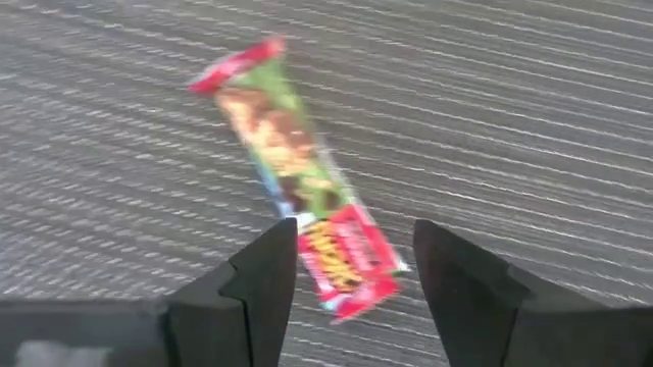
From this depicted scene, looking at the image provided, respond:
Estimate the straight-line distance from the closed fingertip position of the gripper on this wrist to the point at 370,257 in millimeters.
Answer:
17

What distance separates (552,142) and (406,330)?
0.108 metres

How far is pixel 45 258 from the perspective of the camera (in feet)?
0.443

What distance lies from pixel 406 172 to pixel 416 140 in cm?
1.6

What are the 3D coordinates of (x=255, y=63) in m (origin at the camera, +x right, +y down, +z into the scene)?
(-0.028, -0.048, 0.131)

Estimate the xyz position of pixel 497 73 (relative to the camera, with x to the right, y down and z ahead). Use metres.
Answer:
(0.081, -0.052, 0.154)

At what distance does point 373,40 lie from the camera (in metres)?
0.154

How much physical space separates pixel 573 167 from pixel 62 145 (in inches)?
8.98

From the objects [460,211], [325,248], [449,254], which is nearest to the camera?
[449,254]

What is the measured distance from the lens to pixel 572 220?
14.5cm

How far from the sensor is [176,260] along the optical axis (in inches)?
5.37

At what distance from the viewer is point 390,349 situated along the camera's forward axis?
13.5 cm

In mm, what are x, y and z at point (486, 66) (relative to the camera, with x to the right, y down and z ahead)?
(76, -55, 154)

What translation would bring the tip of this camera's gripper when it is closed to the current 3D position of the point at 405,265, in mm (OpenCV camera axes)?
(23, 17, 31)

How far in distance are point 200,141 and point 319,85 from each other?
59mm

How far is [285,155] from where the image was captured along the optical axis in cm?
12.6

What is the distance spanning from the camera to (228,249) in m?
0.141

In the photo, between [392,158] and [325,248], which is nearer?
[325,248]

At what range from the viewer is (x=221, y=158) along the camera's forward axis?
5.59 inches

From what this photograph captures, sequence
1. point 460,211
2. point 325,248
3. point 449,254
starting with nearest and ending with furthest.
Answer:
point 449,254 → point 325,248 → point 460,211

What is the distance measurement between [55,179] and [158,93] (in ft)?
0.186

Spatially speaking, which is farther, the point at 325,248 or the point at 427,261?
the point at 325,248

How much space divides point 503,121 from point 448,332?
0.357 feet

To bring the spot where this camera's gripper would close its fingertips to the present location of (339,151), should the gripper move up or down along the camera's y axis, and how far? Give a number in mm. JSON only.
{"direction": "up", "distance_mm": 33}

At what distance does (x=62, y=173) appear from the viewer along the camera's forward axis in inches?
5.49

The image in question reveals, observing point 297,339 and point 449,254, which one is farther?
point 297,339

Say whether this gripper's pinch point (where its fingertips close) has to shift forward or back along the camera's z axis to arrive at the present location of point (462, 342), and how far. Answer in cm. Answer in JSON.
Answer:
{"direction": "back", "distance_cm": 3.4}
